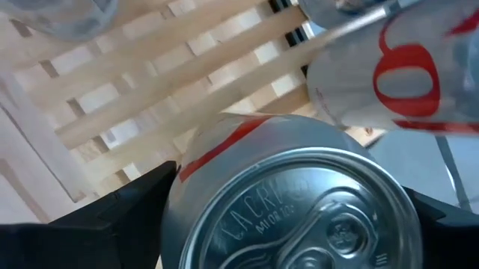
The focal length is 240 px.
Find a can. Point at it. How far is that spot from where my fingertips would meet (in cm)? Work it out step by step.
Where the fingertips would meet: pixel (261, 173), depth ≈ 10.9 cm
Can: pixel (285, 201), depth ≈ 6.4 cm
Ahead = object depth - fingertip depth = 6.4 - 10.9 = -4.5 cm
Right of the fingertips ≈ 0.2 cm
Down from the fingertips ≈ 0.0 cm
Straight-line distance = √(ahead² + right² + down²) = √((-4.5)² + 0.2² + 0.0²) = 4.5 cm
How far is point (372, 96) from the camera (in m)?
0.118
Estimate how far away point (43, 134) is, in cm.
29.6
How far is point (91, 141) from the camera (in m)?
0.156
